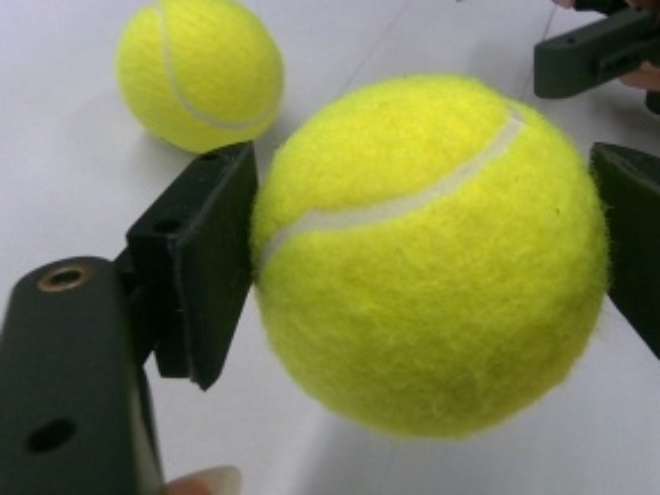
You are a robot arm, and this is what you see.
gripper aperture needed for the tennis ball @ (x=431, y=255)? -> 62 millimeters
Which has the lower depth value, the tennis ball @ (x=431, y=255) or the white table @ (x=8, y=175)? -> the tennis ball
